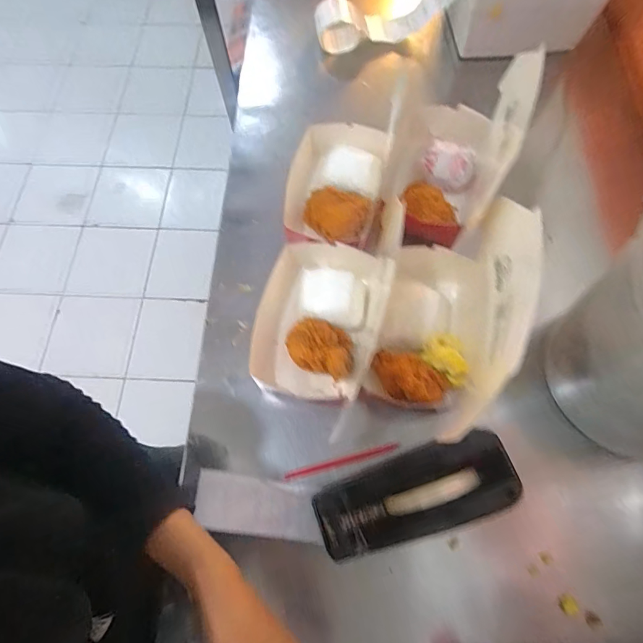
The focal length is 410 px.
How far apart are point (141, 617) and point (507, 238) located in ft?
1.801

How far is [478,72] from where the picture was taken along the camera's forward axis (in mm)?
766

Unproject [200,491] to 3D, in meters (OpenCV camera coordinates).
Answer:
(-0.131, 0.184, 0.442)

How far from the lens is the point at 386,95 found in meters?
0.789

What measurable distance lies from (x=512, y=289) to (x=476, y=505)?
21.5 centimetres

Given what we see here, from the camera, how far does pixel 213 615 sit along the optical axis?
0.932 feet

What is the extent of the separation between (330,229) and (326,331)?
0.166 meters

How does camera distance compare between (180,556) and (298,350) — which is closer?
(180,556)

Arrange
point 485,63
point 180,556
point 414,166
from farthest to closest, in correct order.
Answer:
point 485,63
point 414,166
point 180,556

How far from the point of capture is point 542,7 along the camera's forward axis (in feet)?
2.191

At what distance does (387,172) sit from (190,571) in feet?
1.900

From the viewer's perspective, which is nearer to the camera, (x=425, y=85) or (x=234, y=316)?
(x=234, y=316)

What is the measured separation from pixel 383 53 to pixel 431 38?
0.304 feet

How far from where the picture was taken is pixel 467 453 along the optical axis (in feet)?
1.333

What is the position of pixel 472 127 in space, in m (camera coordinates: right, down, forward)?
(0.226, -0.292, 0.612)

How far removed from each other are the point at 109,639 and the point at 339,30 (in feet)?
3.096

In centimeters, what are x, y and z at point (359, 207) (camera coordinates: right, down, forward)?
(5.2, -15.7, 56.1)

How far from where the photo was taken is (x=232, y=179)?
630 mm

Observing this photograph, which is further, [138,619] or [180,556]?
[138,619]

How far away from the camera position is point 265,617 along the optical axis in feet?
0.985

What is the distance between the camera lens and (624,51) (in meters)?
0.753

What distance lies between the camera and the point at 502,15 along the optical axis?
67.4cm

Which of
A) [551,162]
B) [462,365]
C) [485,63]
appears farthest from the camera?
[551,162]
